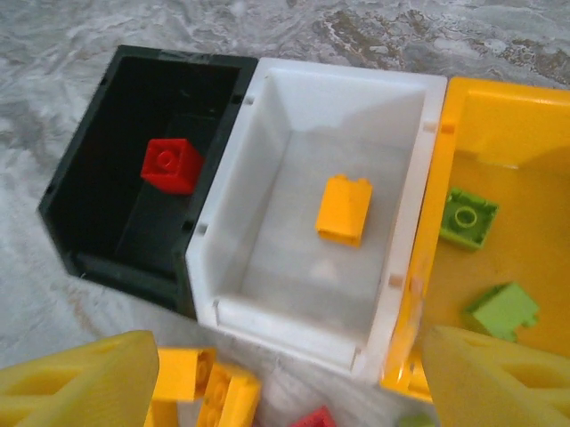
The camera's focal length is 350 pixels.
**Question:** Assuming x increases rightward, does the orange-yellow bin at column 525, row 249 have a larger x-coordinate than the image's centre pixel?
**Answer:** yes

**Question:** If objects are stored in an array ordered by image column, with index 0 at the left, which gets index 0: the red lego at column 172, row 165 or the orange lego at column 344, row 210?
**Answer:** the red lego

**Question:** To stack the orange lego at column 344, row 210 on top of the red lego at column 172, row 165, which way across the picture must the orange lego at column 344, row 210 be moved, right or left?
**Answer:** left

